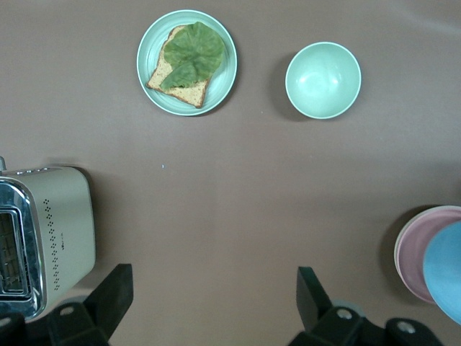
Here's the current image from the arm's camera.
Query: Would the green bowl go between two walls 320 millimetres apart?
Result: Yes.
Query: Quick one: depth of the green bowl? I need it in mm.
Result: About 535 millimetres.
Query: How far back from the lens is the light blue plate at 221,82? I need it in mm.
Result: About 553 millimetres.
